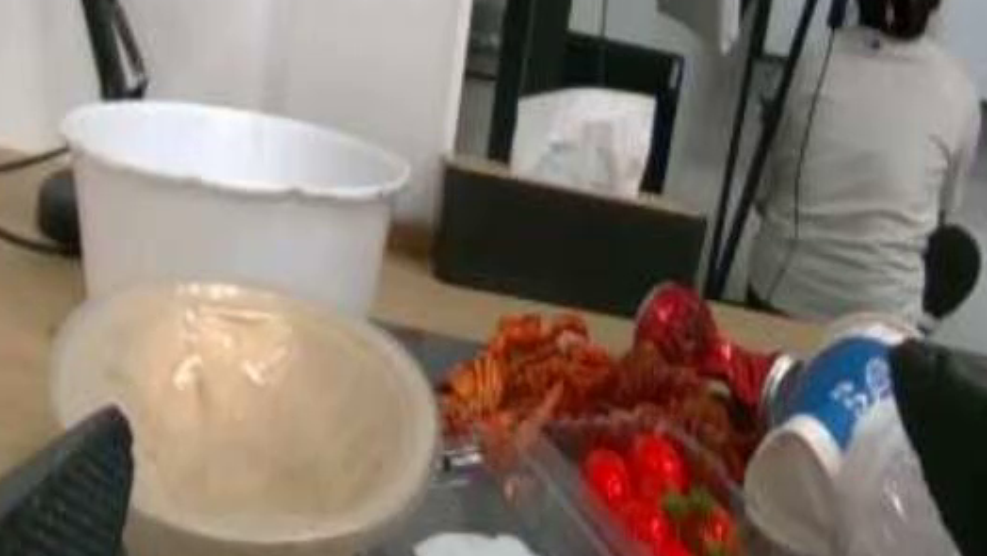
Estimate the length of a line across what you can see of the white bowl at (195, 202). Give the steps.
Real size ~ 18.2 cm
Opposite edges: (77, 195), (389, 215)
Size in pixels = sqrt((389 - 77)**2 + (215 - 195)**2) = 313 px
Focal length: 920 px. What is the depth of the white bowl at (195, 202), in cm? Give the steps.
Distance = focal length * real size / size in pixels = 920 * 18.2 / 313 = 53.5 cm
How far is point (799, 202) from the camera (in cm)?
209.0
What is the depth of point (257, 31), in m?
0.85
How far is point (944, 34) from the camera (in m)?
2.52
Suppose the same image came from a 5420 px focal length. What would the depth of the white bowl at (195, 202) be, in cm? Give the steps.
Distance = focal length * real size / size in pixels = 5420 * 18.2 / 313 = 315.2 cm
